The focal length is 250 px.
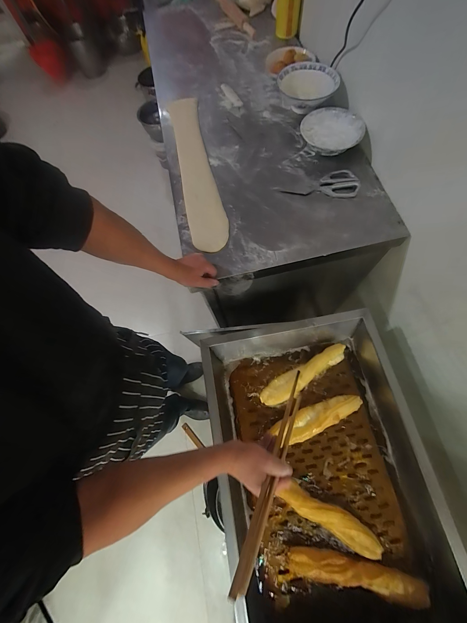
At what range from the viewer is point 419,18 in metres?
0.635

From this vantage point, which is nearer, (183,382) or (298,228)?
(298,228)

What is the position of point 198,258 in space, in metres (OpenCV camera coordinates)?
(-0.086, -0.130, 0.605)

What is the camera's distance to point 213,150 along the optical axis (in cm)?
78.1

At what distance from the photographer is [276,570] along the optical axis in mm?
579

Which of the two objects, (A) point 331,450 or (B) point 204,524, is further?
(B) point 204,524

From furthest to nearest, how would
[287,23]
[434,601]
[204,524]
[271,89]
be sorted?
[204,524]
[287,23]
[271,89]
[434,601]

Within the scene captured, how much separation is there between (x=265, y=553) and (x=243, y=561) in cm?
34.5

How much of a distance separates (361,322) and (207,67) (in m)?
1.065

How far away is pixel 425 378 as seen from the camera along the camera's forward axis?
26.72 inches

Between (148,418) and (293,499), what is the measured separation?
0.391m

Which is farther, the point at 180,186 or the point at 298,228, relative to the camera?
the point at 180,186

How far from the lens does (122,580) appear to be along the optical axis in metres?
1.166

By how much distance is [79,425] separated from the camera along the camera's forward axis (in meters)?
0.325

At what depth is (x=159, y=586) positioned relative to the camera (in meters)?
1.137

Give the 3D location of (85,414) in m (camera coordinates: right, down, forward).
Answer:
(-0.203, 0.141, 0.337)

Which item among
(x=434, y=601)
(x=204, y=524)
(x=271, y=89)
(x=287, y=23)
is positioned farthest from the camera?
(x=204, y=524)

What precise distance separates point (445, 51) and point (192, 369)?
1.487m

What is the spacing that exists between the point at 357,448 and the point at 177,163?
96.9 cm

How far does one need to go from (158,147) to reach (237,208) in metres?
1.368

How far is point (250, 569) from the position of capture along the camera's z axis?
1.047ft

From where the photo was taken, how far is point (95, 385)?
1.170 ft

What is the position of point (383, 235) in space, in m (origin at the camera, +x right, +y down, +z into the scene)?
(0.391, -0.197, 0.642)
